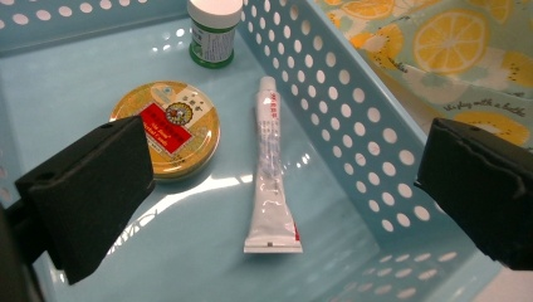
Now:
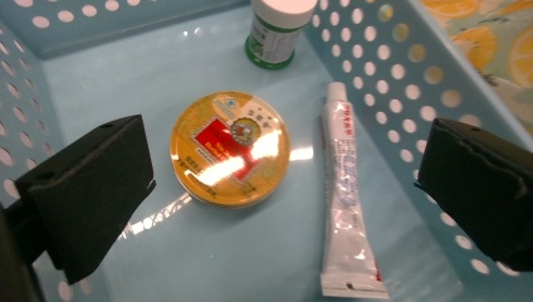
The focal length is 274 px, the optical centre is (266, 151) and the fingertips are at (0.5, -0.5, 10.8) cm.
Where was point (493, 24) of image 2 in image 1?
[399, 21]
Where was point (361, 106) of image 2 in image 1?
[289, 96]
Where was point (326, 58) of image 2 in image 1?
[261, 58]
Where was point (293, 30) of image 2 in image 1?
[225, 31]
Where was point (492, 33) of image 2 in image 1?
[398, 28]
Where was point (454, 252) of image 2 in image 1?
[369, 217]
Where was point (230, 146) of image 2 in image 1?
[164, 125]
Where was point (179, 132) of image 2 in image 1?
[117, 114]
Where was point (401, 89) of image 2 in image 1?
[313, 76]
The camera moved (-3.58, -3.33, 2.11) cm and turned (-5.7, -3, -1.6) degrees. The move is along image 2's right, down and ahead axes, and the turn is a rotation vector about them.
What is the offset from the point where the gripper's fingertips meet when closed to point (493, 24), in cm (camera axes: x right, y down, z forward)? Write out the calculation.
Same point in image 1: (399, 21)
Lens distortion: small
Corrected for the turn = (399, 21) rotated by (5.7, 3, 1.6) degrees = (430, -14)
Shift in x = 430 - 493 = -63 px
Pixels from centre = 430 - 266 = 164 px
Depth = (focal length * move right - pixels from centre * move ahead) / shift = (274 * (-3.58) - 164 * 2.11) / (-63) = (-980.92 - 346.04) / (-63) = -1326.96 / (-63) = 21.1 cm
Right of the camera ~ 17.7 cm
Down from the camera ~ -9.8 cm
From the fingertips = (right, down, depth) - fingertips = (17.7, -9.8, 21.1) - (0.5, -0.5, 10.8) = (17.2, -9.3, 10.3) cm
Between the fingers? no
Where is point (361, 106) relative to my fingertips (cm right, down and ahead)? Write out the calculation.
Same point in image 1: (289, 96)
Lens distortion: small
Corrected for the turn = (289, 96) rotated by (5.7, 3, 1.6) degrees = (306, 67)
Shift in x = 306 - 361 = -55 px
Pixels from centre = 306 - 266 = 40 px
Depth = (focal length * move right - pixels from centre * move ahead) / shift = (274 * (-3.58) - 40 * 2.11) / (-55) = (-980.92 - 84.4) / (-55) = -1065.32 / (-55) = 19.4 cm
Right of the camera = (x - centre x) * depth / focal length = (361 - 266) * 19.4 / 274 = 6.7 cm
Down from the camera = (y - centre y) * depth / focal length = (106 - 151) * 19.4 / 274 = -3.2 cm
From the fingertips = (right, down, depth) - fingertips = (6.7, -3.2, 19.4) - (0.5, -0.5, 10.8) = (6.2, -2.7, 8.6) cm
Between the fingers? no
